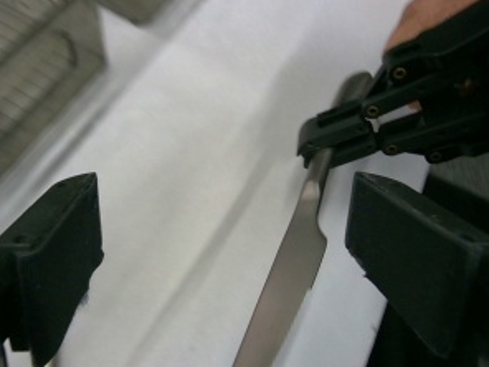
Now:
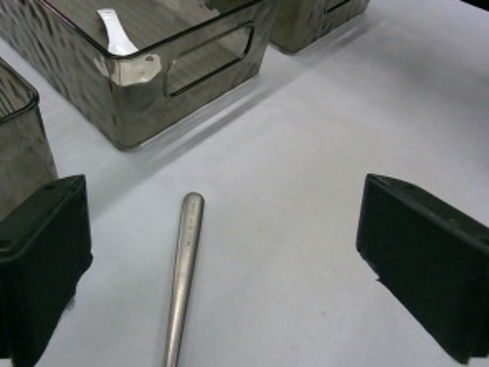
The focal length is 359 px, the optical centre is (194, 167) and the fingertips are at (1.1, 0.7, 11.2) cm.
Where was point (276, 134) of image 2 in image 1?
[134, 145]
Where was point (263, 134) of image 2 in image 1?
[119, 149]
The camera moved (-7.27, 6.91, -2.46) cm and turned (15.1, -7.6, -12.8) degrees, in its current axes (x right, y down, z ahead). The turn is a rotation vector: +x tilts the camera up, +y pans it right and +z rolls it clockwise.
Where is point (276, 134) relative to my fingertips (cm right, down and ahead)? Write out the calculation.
In image 1: (134, 145)
Lens distortion: small
With the camera's turn undone = (134, 145) rotated by (-15.1, 7.6, 12.8) degrees = (177, 232)
Parallax in x = 177 - 276 = -99 px
Pixels from centre = 177 - 194 = -17 px
Depth = (focal length · move right - pixels from centre · move ahead) / parallax = (359 · (-7.27) - (-17) · (-2.46)) / (-99) = (-2609.93 - 41.82) / (-99) = -2651.75 / (-99) = 26.8 cm
Right of the camera = (x - centre x) · depth / focal length = (276 - 194) · 26.8 / 359 = 6.1 cm
Down from the camera = (y - centre y) · depth / focal length = (134 - 167) · 26.8 / 359 = -2.5 cm
From the fingertips = (right, down, depth) - fingertips = (6.1, -2.5, 26.8) - (1.1, 0.7, 11.2) = (5.0, -3.2, 15.6) cm
Between the fingers? no
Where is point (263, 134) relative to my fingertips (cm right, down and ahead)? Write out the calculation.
In image 1: (119, 149)
Lens distortion: small
With the camera's turn undone = (119, 149) rotated by (-15.1, 7.6, 12.8) degrees = (162, 233)
Parallax in x = 162 - 263 = -101 px
Pixels from centre = 162 - 194 = -32 px
Depth = (focal length · move right - pixels from centre · move ahead) / parallax = (359 · (-7.27) - (-32) · (-2.46)) / (-101) = (-2609.93 - 78.72) / (-101) = -2688.65 / (-101) = 26.6 cm
Right of the camera = (x - centre x) · depth / focal length = (263 - 194) · 26.6 / 359 = 5.1 cm
Down from the camera = (y - centre y) · depth / focal length = (134 - 167) · 26.6 / 359 = -2.4 cm
From the fingertips = (right, down, depth) - fingertips = (5.1, -2.4, 26.6) - (1.1, 0.7, 11.2) = (4.0, -3.1, 15.4) cm
Between the fingers? no
